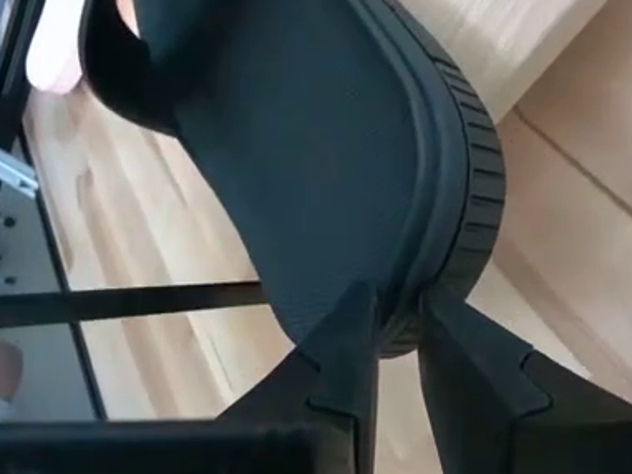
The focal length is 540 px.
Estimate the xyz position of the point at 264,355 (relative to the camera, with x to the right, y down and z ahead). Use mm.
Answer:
(-26, 62, 290)

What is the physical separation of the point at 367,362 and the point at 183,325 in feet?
0.956

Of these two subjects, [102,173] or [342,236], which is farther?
[102,173]

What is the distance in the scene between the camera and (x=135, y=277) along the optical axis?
0.401 m

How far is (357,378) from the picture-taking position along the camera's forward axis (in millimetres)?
69

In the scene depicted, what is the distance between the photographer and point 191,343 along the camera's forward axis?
343 millimetres

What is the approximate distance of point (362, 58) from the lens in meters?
0.148

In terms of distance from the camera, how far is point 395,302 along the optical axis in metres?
0.112

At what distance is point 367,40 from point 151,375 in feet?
0.988

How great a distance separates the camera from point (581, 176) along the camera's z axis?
0.550 feet

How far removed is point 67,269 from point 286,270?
390 millimetres

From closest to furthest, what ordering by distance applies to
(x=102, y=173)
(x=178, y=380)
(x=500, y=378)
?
1. (x=500, y=378)
2. (x=178, y=380)
3. (x=102, y=173)

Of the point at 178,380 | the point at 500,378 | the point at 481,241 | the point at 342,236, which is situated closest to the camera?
the point at 500,378

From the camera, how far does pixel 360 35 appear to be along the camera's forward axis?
14.8cm

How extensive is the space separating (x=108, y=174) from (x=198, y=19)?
9.92 inches

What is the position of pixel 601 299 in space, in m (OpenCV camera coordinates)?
(0.088, 0.019, 0.162)

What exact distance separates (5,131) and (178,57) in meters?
0.476

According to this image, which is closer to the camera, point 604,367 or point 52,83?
point 604,367

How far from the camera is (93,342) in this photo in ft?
1.479

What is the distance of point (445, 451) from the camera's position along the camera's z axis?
0.086 meters

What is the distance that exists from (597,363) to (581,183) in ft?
0.186

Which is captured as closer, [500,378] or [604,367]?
[500,378]

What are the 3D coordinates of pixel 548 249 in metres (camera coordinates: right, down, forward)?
(0.077, 0.004, 0.175)
